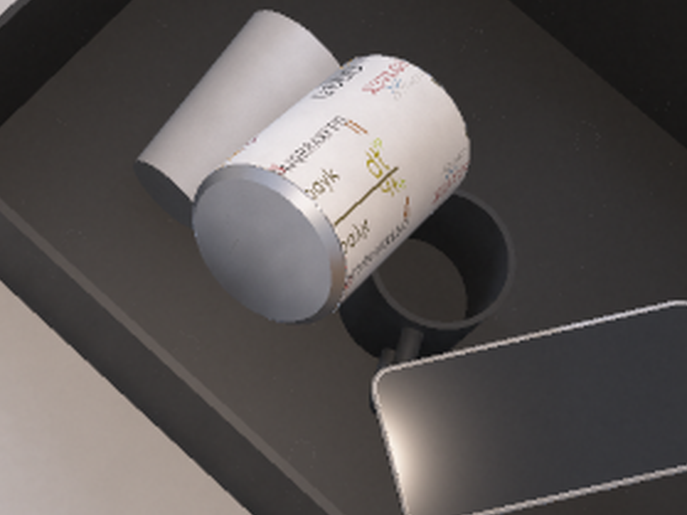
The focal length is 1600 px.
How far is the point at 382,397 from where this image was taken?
2.334ft

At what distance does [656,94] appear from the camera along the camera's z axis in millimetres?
837

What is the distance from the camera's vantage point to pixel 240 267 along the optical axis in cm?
65.2

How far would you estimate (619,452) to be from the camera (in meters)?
0.712

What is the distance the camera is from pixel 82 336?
73.0cm

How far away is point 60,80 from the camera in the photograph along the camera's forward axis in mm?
803
